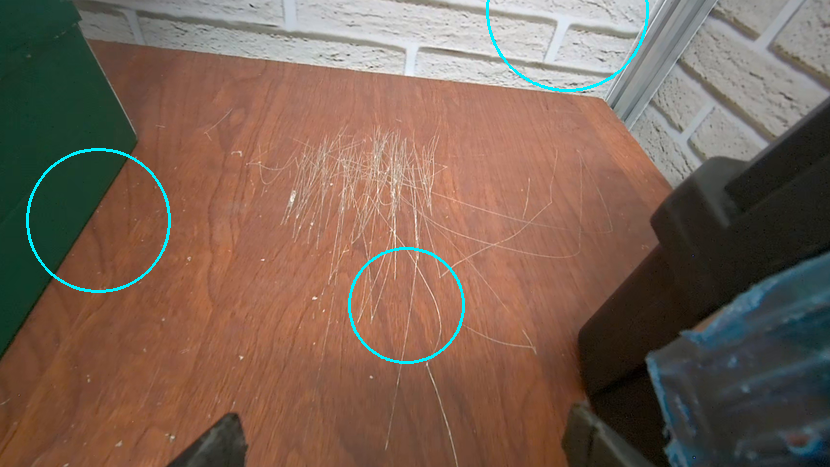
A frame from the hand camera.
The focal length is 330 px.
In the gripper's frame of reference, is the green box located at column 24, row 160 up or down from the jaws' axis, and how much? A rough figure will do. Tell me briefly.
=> A correction of 51 mm up.
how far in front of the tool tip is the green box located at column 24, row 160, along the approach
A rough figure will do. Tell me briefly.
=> 98 mm from the fingertips.
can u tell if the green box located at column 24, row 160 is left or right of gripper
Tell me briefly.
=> Left!
